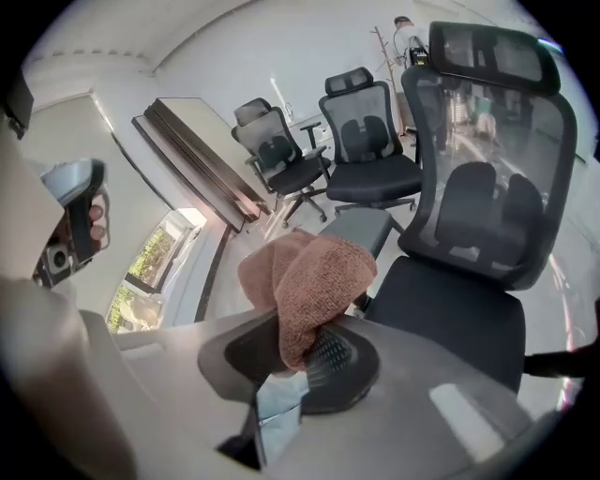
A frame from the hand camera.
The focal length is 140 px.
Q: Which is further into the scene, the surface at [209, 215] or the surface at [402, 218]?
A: The surface at [209, 215].
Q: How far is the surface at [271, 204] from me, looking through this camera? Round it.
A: 1.8 m.
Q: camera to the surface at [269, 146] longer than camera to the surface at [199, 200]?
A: No.
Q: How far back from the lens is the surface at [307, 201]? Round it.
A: 1.4 m.
